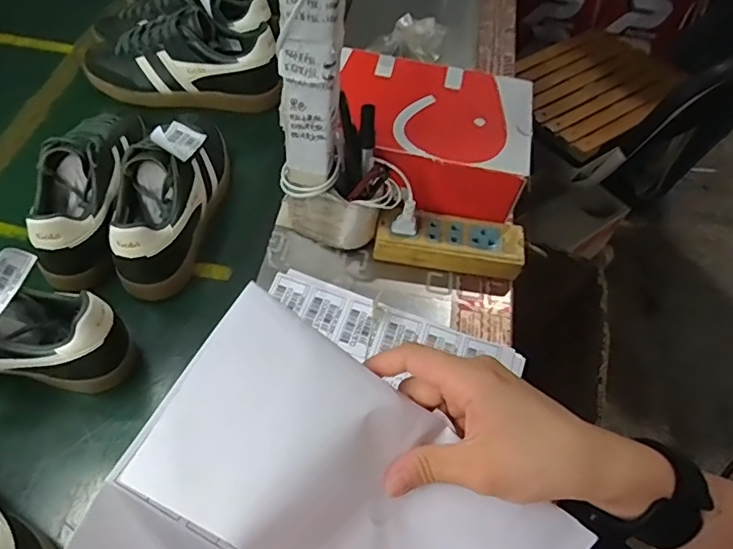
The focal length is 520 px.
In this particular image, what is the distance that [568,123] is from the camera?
0.991 metres

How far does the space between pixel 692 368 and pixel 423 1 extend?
43.24 inches

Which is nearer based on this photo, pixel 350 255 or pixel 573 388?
pixel 350 255

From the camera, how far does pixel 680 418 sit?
1.261 m

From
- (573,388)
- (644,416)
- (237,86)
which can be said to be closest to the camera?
(237,86)

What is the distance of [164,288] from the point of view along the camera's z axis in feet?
1.793

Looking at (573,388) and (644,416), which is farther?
(644,416)

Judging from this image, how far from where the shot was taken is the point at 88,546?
199mm

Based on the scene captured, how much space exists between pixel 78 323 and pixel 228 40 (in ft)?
1.567

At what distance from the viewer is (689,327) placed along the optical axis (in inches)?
57.89

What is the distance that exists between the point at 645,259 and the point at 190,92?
4.466 feet

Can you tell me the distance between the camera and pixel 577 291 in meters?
0.907

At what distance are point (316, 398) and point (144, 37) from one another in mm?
618

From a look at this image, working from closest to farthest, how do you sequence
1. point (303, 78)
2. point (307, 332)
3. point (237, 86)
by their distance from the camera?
point (307, 332) → point (303, 78) → point (237, 86)

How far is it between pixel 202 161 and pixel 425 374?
43.4 cm

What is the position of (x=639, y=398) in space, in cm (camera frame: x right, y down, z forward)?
(64.7, 29.7, 128.6)

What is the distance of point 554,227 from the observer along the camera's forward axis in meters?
1.386

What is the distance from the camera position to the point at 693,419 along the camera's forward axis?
126.7 centimetres

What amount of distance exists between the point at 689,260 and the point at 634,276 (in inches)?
8.35

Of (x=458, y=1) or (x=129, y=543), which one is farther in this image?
(x=458, y=1)

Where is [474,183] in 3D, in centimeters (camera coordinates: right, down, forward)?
(11.0, -9.3, 55.8)

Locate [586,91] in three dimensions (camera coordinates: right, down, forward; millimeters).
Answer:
(402, -335, 1025)

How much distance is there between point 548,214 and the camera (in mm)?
1361
